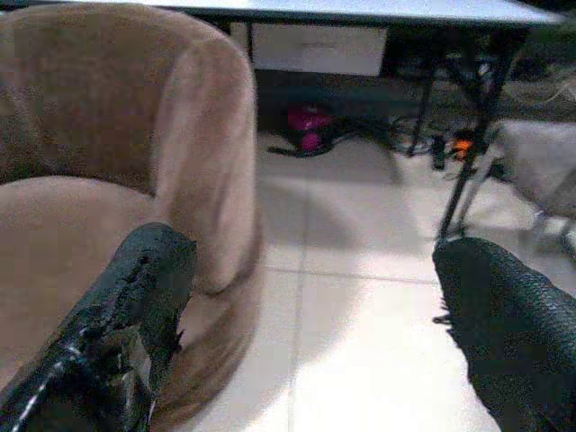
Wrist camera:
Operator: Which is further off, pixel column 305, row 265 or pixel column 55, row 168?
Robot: pixel column 305, row 265
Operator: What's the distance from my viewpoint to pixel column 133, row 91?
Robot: 0.723 metres
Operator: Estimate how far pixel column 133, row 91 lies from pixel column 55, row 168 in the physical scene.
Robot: 0.312 metres
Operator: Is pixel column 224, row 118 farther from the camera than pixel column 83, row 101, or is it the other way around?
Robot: pixel column 83, row 101
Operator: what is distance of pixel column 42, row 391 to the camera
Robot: 0.089 metres
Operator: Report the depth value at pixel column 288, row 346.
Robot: 0.927 metres
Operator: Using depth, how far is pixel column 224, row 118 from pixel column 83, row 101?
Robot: 0.420 metres
